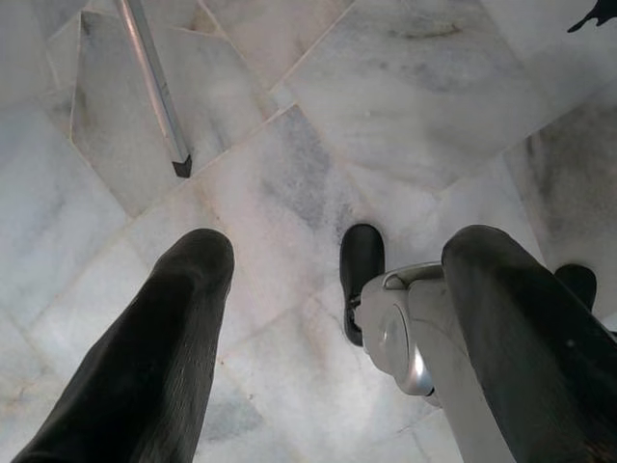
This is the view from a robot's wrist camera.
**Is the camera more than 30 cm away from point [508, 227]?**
Yes

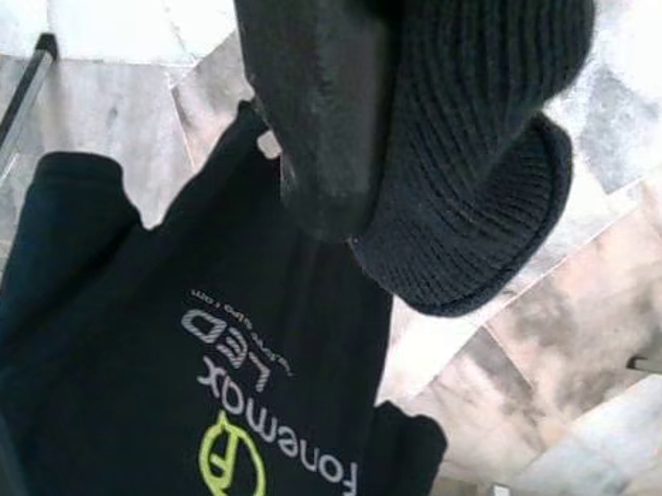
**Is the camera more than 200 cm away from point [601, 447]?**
No

